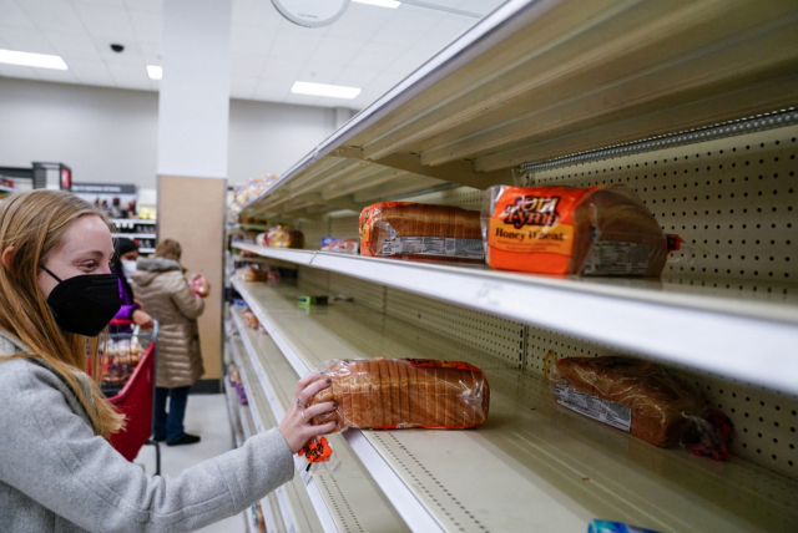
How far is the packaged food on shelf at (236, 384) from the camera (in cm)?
444.5
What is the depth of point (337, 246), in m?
2.131
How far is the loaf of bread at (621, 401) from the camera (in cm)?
109.0
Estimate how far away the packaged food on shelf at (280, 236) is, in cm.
368.0
